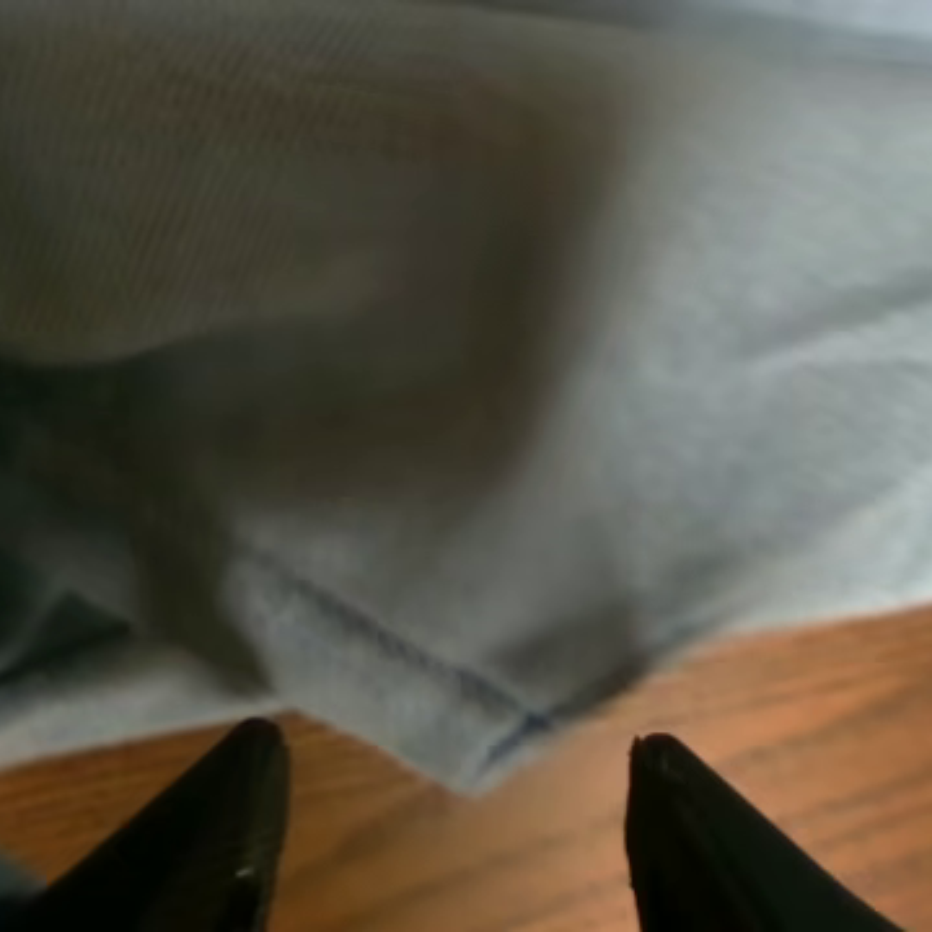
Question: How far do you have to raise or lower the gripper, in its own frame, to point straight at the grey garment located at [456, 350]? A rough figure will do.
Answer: Move the gripper 0.04 metres up.

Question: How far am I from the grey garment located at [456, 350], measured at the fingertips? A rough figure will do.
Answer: It measures 0.05 metres.

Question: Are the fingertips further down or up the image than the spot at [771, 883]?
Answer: The fingertips are further up in the image.

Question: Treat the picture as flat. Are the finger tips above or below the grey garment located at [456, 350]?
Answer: The finger tips appear below the grey garment located at [456, 350] in the picture.

